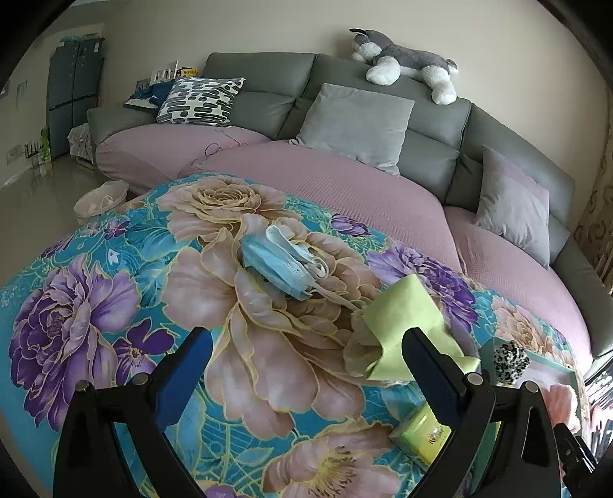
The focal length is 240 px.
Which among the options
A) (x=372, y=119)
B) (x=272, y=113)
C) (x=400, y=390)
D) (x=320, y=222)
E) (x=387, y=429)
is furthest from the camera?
(x=272, y=113)

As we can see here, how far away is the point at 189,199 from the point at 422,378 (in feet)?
1.290

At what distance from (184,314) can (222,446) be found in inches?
5.10

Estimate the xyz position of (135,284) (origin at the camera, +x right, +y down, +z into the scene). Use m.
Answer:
(-0.191, 0.023, 0.215)

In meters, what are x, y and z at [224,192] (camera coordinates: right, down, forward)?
(-0.147, -0.131, 0.398)

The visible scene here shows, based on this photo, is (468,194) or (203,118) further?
(203,118)

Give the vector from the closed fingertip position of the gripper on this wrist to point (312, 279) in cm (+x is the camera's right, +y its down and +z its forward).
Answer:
(0.8, -1.8, 13.0)

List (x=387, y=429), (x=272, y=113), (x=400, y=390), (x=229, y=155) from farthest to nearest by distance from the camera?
1. (x=272, y=113)
2. (x=229, y=155)
3. (x=400, y=390)
4. (x=387, y=429)

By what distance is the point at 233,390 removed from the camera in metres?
0.170

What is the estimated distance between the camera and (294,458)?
135 millimetres

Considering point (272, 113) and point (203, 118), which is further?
point (272, 113)

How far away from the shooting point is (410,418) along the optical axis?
0.156 m

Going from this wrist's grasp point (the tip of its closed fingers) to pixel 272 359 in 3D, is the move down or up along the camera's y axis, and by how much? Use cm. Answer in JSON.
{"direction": "down", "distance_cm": 5.1}

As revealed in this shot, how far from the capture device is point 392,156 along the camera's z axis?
0.737 m

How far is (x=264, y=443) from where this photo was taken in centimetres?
14.0

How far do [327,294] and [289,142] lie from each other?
0.724m

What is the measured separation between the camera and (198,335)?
0.317ft

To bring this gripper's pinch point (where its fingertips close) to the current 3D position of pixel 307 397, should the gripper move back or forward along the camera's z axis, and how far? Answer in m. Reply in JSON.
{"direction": "forward", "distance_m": 0.047}

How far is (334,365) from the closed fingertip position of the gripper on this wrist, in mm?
98

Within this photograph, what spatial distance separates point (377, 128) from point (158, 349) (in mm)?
896

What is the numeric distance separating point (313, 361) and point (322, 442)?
0.077 metres

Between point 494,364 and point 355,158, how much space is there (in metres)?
0.729

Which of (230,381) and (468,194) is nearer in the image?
(230,381)

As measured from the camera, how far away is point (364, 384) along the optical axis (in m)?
0.192

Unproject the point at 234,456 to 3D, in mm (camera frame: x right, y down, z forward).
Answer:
(-52, 143, 125)

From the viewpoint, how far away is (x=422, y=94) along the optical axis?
2.406 feet

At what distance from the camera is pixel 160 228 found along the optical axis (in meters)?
0.279
